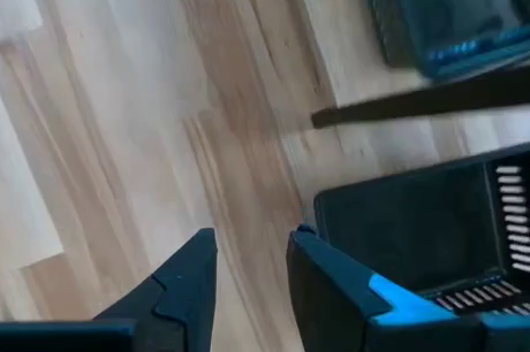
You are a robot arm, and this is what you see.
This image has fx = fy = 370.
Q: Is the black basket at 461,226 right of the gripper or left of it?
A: Right.
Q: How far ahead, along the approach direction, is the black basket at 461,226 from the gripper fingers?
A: 143 mm.
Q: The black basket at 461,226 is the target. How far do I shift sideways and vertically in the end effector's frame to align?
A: Right 165 mm / down 69 mm.
